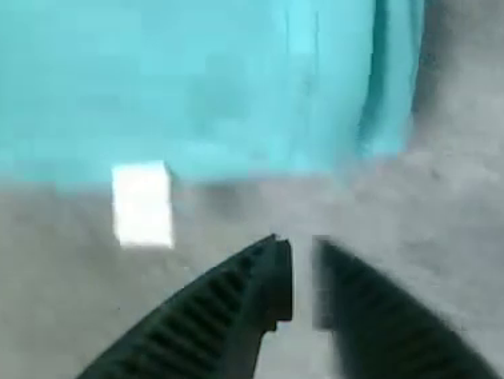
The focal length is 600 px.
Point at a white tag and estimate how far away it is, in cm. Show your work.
Position in the image: (143, 204)
Edges: (112, 206), (172, 204)
Apparent size = √((172 − 112)² + (206 − 204)²) = 60 px
Real size ≈ 1.8 cm
Distance = focal length × real size / apparent size = 600 × 1.8 / 60 = 18.0 cm
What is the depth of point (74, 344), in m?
0.217
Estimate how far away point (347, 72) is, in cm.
15.6
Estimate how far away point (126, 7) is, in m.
0.151
